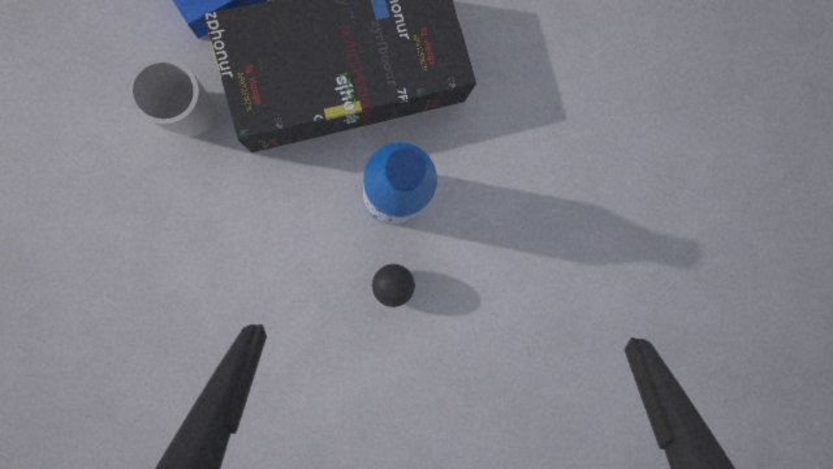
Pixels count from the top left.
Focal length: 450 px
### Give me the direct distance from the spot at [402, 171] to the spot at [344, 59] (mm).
159 millimeters

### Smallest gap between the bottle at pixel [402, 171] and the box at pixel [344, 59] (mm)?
47 millimeters

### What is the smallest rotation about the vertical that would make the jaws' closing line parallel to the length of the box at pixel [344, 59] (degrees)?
18°

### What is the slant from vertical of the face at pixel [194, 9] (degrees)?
90°

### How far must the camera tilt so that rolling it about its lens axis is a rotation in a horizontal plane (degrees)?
8°

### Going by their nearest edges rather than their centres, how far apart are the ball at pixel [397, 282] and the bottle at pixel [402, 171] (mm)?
40 millimeters

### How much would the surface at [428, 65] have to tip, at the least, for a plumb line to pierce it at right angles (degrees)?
0°

